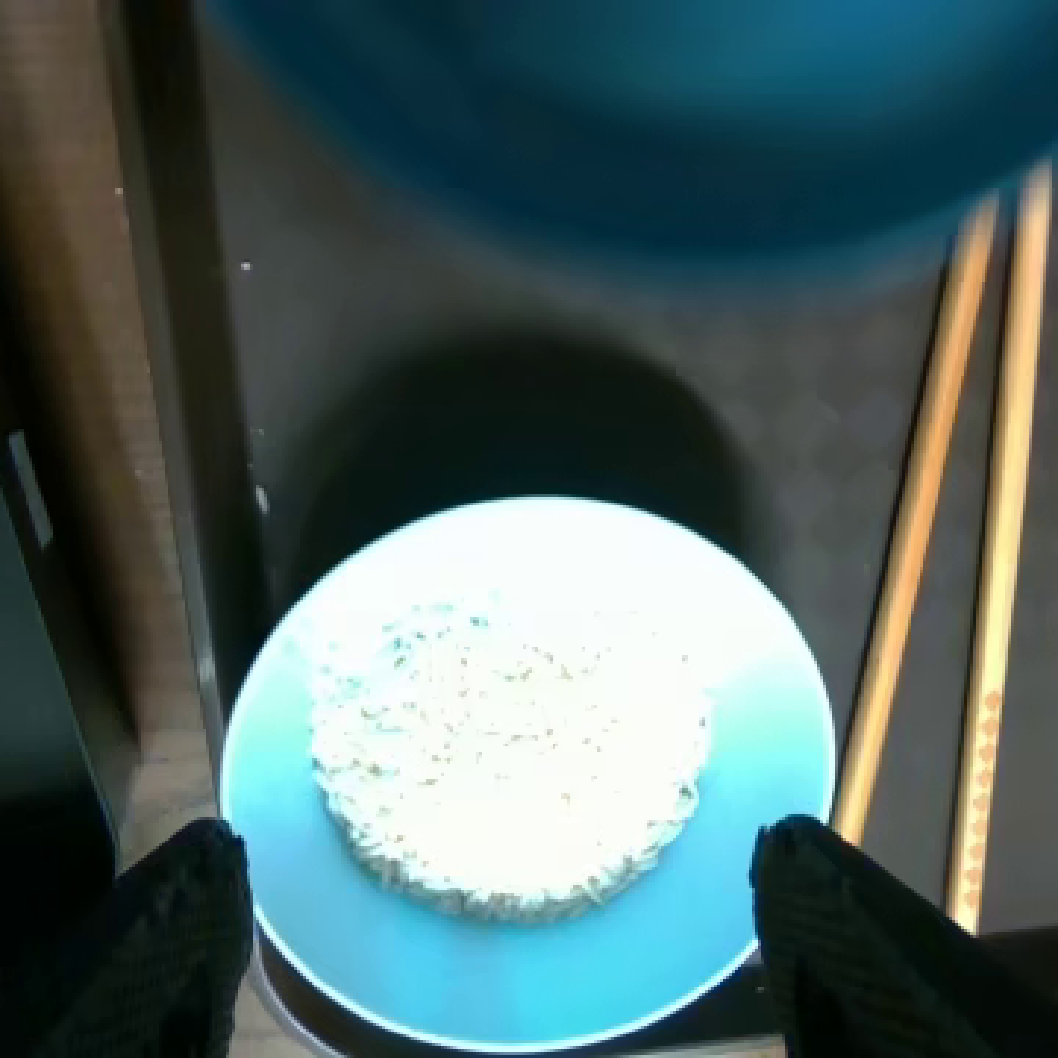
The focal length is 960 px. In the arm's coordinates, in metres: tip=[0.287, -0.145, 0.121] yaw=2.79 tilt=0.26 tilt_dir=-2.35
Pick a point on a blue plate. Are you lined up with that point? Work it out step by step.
Blue plate: pixel (483, 985)
Going straight down, the gripper lands at: (433, 569)
Offset right in the image ≈ 0.011 m
Offset up in the image ≈ -0.093 m
Image right, in the arm's axes = (cos(yaw), sin(yaw)) = (cos(2.79), sin(2.79)) = (-0.939, 0.344)
Image up, in the arm's axes = (-sin(yaw), cos(yaw)) = (-0.344, -0.939)
Move = offset right * image right + offset up * image up = 0.011 * (-0.939, 0.344) + (-0.093) * (-0.344, -0.939) = (0.022, 0.091) m
New position = tip + move = (0.287, -0.145) + (0.022, 0.091) = (0.309, -0.054) m
Length of the move = sqrt(0.022^2 + 0.091^2) = 0.094 m
Lined up (within 0.02 m)? 0.094 >= 0.02, so no
